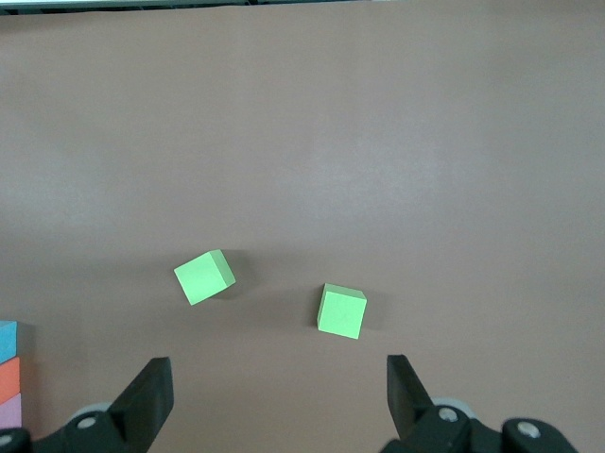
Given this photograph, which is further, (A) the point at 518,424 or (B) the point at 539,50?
(B) the point at 539,50

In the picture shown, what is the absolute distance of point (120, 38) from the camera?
0.573 metres

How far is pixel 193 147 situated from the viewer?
0.578 metres

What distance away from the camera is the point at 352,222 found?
0.580 meters

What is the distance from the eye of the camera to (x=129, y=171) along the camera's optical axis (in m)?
0.581

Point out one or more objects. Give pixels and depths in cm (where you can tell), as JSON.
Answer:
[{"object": "blue block", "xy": [8, 337], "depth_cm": 58.1}, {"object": "pink block", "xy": [10, 411]}]

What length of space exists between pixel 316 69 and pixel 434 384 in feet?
1.769

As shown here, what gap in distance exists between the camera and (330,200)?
1.901 feet

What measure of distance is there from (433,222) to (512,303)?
0.184 metres

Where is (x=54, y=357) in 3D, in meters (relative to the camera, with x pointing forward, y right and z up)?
(0.597, -0.413, -0.214)

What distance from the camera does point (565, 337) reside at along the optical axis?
0.583 m

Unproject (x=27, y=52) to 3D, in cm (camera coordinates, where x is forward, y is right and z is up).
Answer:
(57.6, -44.0, 27.9)

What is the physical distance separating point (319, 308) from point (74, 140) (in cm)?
47.6

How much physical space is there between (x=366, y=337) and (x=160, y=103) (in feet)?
1.633

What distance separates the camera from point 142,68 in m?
0.574

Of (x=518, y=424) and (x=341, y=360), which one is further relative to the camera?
(x=341, y=360)

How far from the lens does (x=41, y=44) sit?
57.5cm
